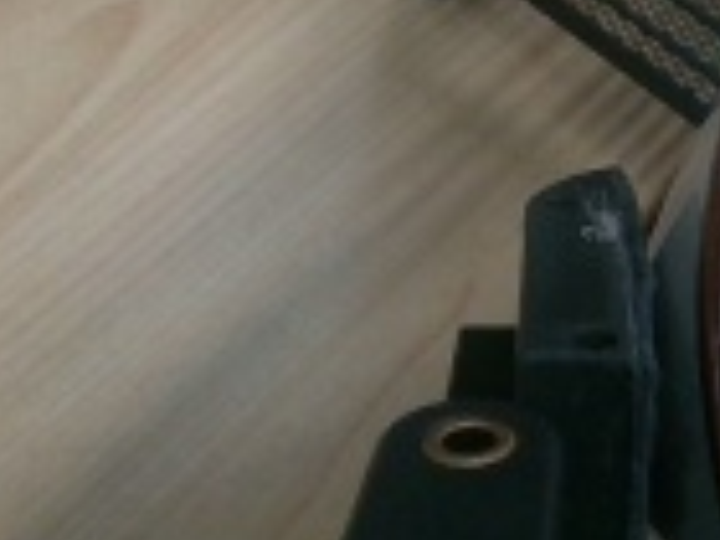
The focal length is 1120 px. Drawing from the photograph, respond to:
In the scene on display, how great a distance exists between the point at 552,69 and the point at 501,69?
0.012 m

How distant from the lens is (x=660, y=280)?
0.097 metres

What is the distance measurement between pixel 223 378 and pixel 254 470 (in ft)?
0.060

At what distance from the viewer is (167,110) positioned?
0.769ft

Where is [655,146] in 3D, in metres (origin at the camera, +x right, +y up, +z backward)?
(0.067, 0.028, -0.246)

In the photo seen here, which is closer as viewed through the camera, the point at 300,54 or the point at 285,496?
the point at 285,496

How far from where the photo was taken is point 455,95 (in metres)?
0.246

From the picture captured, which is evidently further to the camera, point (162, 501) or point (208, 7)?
point (208, 7)

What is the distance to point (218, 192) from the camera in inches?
8.92

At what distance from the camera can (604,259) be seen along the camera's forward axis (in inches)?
3.70

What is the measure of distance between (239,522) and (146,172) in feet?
0.235

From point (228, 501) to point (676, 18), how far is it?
15.3 centimetres

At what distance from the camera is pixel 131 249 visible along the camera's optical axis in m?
0.218

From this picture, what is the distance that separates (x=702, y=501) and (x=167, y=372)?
140 mm

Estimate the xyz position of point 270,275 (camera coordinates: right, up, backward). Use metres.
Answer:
(-0.016, -0.001, -0.219)

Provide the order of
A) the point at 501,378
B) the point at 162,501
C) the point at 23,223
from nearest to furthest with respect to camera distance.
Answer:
the point at 501,378, the point at 162,501, the point at 23,223

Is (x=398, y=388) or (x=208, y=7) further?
(x=208, y=7)

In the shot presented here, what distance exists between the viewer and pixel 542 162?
24.0cm

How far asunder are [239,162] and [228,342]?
4.0 centimetres

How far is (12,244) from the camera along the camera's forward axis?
216mm

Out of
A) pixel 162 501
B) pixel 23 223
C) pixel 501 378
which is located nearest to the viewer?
pixel 501 378

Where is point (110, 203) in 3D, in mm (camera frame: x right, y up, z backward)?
(-46, 13, -222)

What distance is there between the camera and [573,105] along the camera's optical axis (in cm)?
24.9
